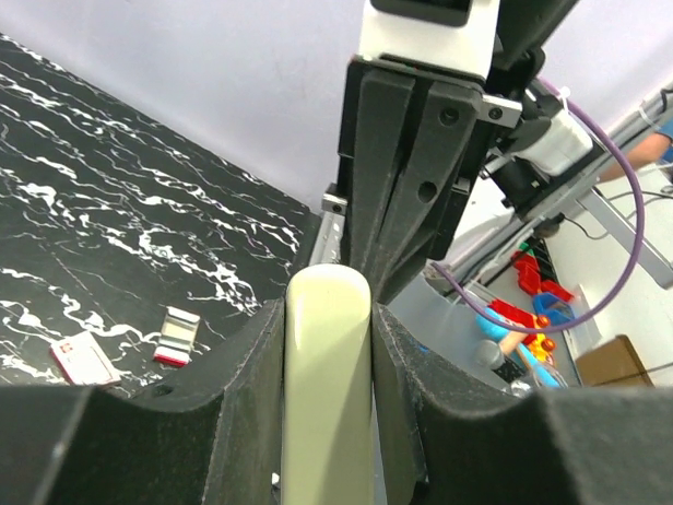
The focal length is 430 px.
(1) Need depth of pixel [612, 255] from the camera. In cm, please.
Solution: 264.1 cm.
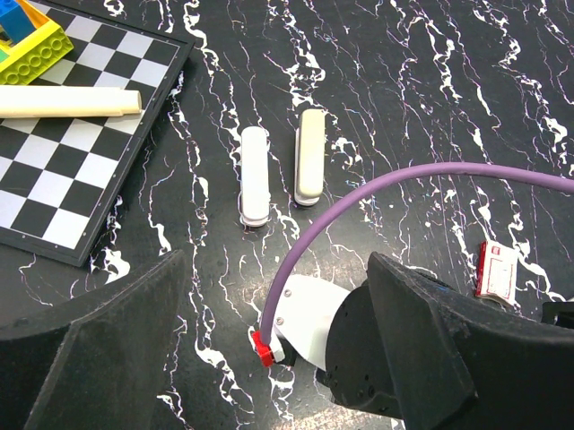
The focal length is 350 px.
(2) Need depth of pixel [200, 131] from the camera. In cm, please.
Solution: 44.0 cm.
